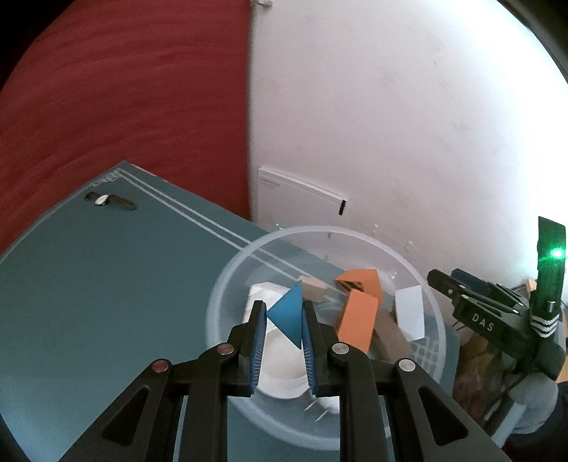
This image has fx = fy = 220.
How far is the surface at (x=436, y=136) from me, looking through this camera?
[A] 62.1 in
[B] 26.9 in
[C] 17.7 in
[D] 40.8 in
[C]
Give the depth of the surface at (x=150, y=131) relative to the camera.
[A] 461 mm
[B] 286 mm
[A]
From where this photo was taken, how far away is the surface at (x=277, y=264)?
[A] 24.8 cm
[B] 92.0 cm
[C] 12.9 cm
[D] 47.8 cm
[A]
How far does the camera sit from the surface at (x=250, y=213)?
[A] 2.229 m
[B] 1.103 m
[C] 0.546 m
[B]
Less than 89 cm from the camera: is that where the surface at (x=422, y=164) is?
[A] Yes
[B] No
[A]
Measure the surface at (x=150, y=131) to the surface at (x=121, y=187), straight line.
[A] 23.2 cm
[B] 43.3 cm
[A]
